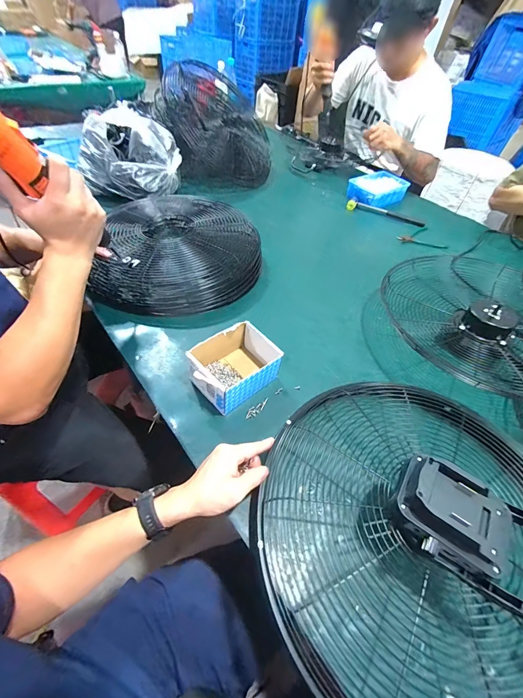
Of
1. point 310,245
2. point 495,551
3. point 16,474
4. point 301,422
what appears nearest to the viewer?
point 495,551

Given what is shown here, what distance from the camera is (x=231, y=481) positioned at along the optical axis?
1.236ft

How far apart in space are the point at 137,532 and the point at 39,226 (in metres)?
0.423

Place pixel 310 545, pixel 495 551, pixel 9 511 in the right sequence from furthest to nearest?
pixel 9 511 → pixel 310 545 → pixel 495 551

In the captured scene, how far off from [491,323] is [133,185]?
0.989 m

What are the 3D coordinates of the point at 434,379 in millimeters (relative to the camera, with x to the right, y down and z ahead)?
(345, 61, 599)

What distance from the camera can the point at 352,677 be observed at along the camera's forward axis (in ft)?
1.048

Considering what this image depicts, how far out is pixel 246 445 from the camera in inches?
16.43

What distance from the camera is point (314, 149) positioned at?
121.5 centimetres

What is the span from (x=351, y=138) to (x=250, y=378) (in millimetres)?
1289

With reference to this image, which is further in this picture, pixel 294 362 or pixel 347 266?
pixel 347 266

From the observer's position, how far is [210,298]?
657 mm

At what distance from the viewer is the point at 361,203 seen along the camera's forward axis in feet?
3.348

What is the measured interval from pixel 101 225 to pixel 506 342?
751 millimetres

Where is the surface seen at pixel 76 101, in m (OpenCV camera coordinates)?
(-1.150, -1.537, 1.865)

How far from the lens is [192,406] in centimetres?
51.1

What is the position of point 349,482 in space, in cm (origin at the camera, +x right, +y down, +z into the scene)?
(13.2, 20.1, 45.3)

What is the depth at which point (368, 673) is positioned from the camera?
0.321 m

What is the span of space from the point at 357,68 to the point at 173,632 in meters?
1.728

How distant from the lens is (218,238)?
711 mm

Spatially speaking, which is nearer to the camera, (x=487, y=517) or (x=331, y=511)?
(x=487, y=517)

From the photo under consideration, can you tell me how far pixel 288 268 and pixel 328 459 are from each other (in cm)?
49.0

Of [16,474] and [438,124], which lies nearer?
[16,474]
